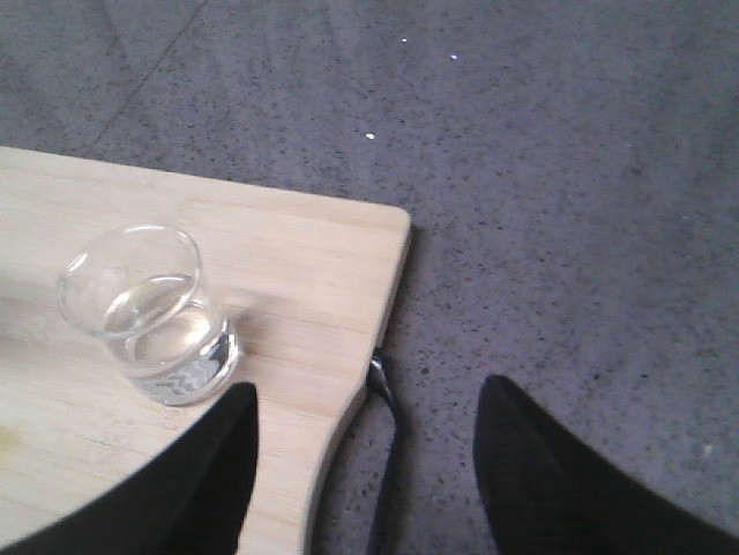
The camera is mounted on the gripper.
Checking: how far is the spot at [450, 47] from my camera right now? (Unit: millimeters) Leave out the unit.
411
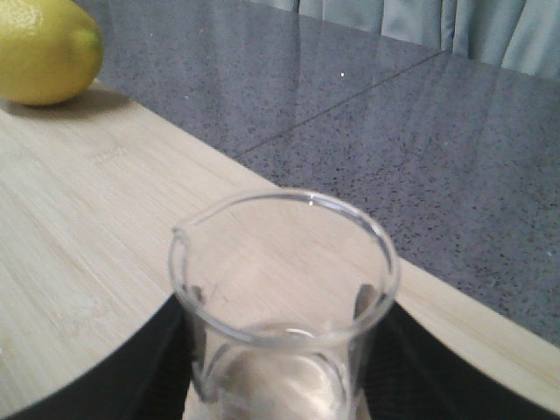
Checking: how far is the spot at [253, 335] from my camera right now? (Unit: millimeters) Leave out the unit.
76
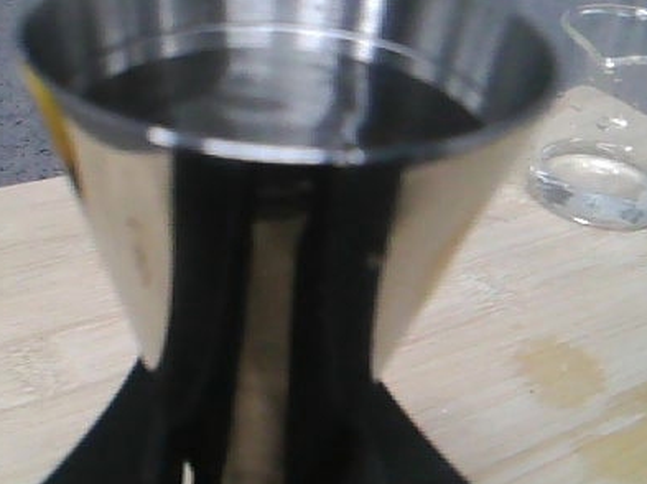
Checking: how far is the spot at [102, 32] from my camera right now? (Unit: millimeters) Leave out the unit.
85
